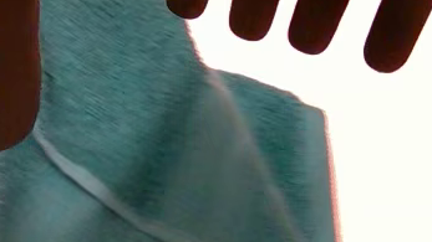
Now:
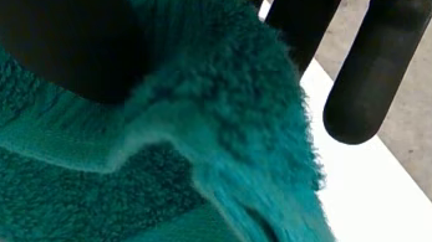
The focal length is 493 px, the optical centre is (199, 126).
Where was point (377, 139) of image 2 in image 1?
out of view
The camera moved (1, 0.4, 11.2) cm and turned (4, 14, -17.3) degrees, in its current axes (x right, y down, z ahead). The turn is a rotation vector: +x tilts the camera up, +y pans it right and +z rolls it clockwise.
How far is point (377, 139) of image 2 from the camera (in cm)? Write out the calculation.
In image 1: out of view, so can't triangulate
Estimated depth ≈ 55.8 cm
